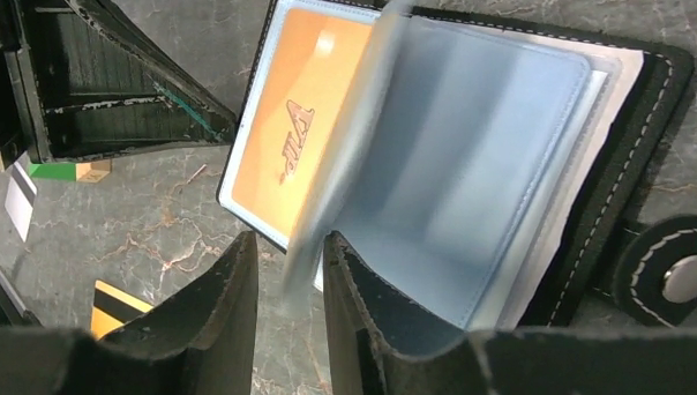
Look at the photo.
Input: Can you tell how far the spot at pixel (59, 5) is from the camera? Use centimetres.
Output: 17.1
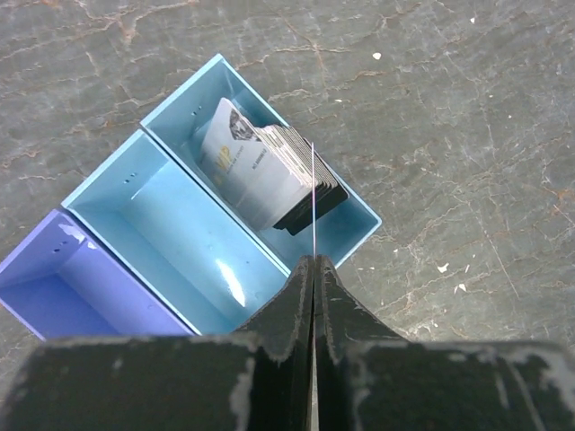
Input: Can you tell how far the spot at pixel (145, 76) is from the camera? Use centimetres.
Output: 35.4
